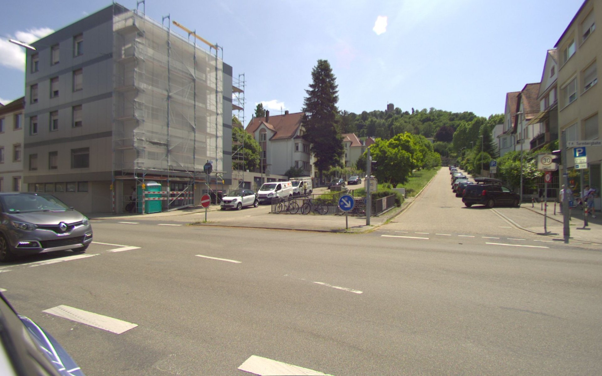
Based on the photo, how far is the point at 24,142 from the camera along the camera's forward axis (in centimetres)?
2954

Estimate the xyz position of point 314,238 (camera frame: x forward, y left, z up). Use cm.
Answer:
(993, -58, -158)

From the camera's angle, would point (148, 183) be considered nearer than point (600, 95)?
No

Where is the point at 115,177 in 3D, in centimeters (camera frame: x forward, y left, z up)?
(2162, 1252, 63)

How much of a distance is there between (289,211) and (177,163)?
418 inches

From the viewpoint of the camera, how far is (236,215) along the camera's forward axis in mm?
21627

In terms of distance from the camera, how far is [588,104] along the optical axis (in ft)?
60.5

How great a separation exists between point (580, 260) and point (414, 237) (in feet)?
13.4

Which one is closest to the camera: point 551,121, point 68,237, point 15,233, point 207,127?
point 15,233

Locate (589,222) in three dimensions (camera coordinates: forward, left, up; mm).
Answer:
(14136, -13249, -1551)

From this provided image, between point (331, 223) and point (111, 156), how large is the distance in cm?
1727

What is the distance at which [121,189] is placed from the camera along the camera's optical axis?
22698 mm

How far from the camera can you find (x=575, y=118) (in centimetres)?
2022

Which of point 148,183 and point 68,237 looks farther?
point 148,183

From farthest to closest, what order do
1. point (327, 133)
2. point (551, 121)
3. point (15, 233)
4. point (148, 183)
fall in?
1. point (327, 133)
2. point (551, 121)
3. point (148, 183)
4. point (15, 233)

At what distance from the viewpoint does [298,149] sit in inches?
2323

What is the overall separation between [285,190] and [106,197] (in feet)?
49.7

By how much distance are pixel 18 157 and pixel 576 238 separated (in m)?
42.3

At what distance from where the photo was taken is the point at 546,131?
114 ft

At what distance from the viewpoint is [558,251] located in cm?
758

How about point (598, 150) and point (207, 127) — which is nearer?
point (598, 150)

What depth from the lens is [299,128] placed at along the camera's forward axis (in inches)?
2215

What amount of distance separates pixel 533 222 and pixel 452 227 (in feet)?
14.6
